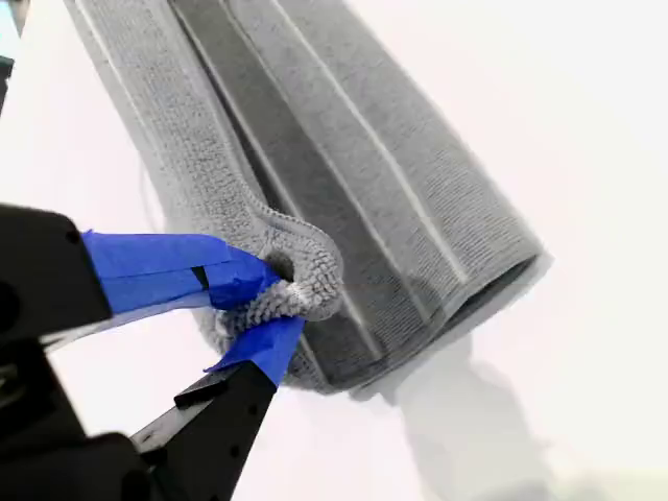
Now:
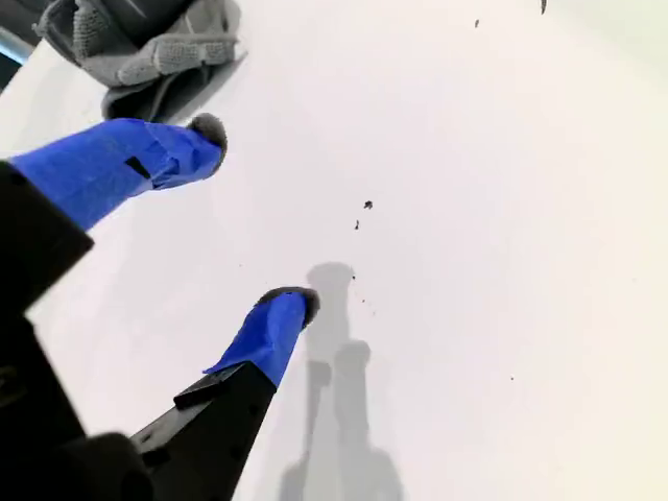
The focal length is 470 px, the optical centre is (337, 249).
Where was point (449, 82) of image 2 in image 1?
out of view
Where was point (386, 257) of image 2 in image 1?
out of view
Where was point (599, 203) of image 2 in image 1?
out of view
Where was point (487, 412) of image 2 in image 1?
out of view
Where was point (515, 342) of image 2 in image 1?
out of view
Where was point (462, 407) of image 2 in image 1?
out of view
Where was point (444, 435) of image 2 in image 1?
out of view
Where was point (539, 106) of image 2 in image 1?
out of view
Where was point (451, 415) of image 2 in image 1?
out of view
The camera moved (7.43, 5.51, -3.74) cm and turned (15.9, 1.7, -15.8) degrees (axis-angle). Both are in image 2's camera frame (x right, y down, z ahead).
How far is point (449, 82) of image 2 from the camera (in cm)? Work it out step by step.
Same point in image 1: out of view, so can't triangulate
Depth by eye ≈ 16.7 cm
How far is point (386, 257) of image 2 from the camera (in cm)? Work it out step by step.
Same point in image 1: out of view, so can't triangulate
Depth by eye ≈ 15.8 cm
